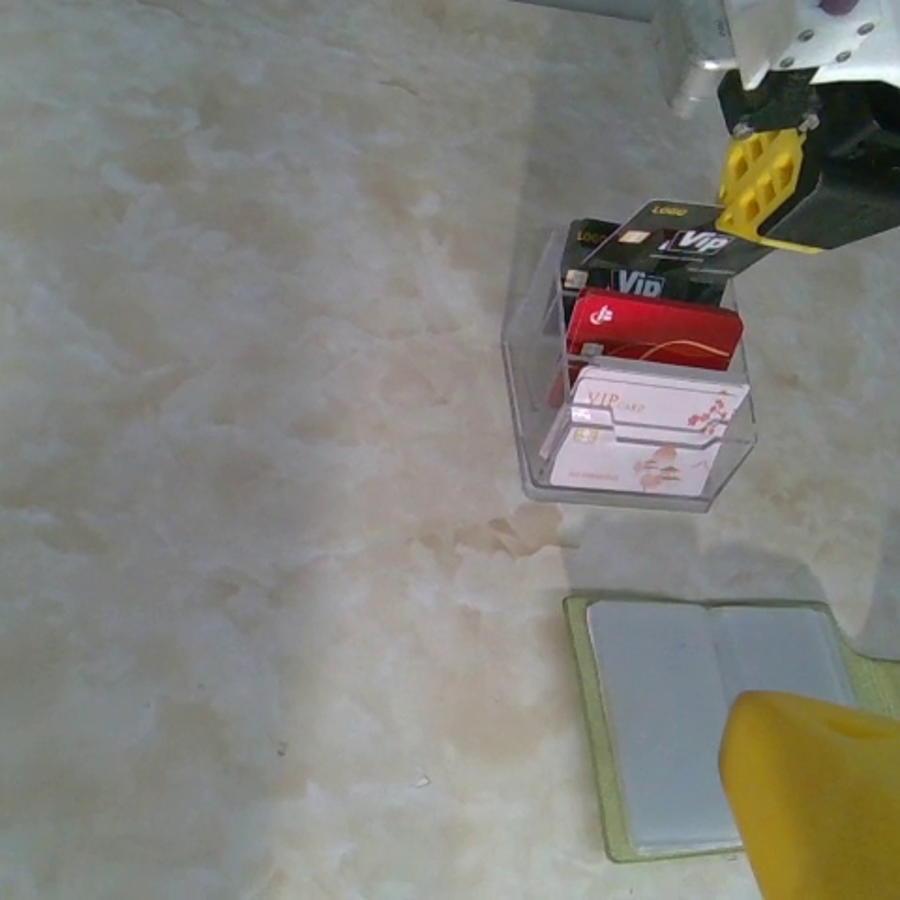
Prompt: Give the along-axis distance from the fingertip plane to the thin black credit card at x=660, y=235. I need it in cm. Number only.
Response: 26.6

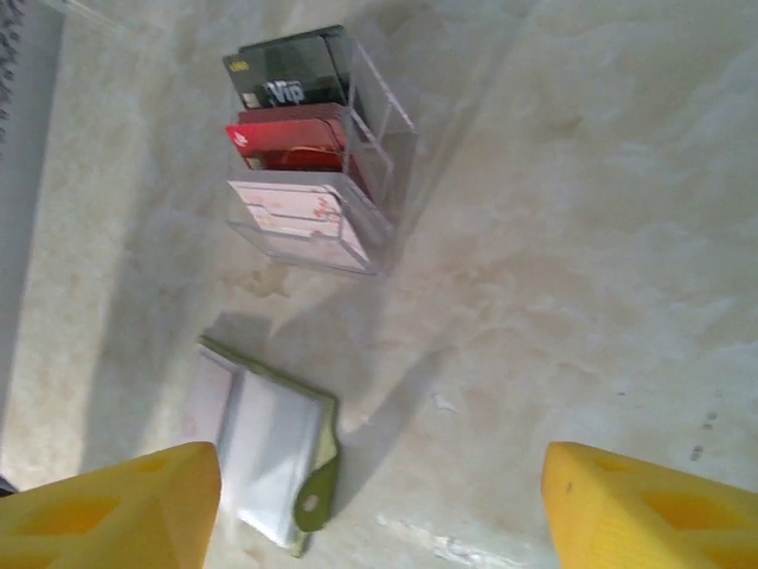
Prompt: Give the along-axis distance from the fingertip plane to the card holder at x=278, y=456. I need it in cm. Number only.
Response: 15.7

